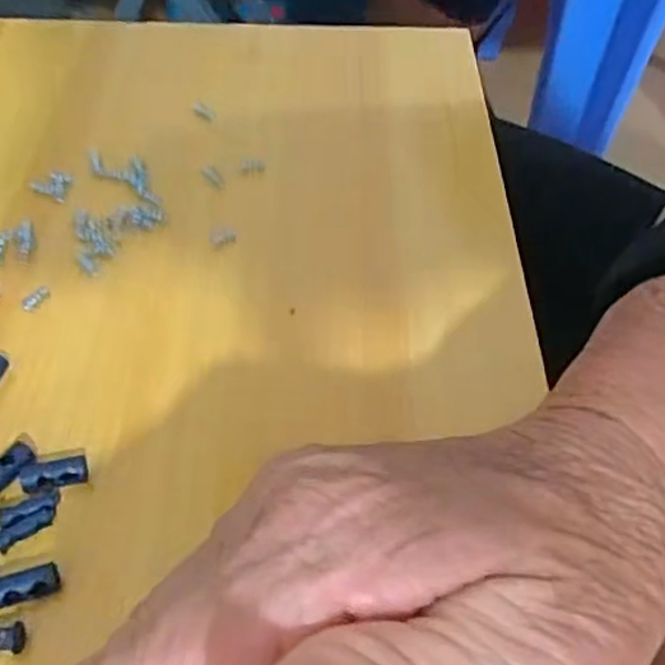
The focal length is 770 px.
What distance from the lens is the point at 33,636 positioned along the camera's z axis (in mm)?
198

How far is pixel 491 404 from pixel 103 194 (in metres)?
0.176

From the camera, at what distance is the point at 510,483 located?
13.3cm

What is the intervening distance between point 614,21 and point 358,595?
80.7 cm

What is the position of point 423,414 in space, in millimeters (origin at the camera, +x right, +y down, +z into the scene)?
(29, 26, 246)

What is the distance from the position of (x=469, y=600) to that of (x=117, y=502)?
0.135 meters

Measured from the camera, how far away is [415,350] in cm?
26.3

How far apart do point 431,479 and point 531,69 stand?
4.087 ft

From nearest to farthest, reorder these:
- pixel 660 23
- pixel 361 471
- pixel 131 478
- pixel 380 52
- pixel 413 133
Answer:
1. pixel 361 471
2. pixel 131 478
3. pixel 413 133
4. pixel 380 52
5. pixel 660 23

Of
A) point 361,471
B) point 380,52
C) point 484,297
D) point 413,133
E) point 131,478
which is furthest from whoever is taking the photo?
point 380,52

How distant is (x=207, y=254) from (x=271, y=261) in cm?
2.5

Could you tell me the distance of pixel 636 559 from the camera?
0.141 meters

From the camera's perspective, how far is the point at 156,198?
0.310 meters

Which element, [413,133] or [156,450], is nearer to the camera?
[156,450]

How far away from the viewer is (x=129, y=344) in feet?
0.851

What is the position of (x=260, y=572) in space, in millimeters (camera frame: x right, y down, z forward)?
(-11, 37, 120)

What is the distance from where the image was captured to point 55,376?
25.2 cm

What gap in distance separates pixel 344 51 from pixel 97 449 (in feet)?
0.812

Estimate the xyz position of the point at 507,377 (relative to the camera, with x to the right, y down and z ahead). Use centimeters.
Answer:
(5.7, 1.5, 25.2)

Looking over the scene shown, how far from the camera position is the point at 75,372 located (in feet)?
0.830

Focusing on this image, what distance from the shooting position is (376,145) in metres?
0.334

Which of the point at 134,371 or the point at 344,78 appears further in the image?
the point at 344,78

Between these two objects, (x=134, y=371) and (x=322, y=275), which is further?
(x=322, y=275)
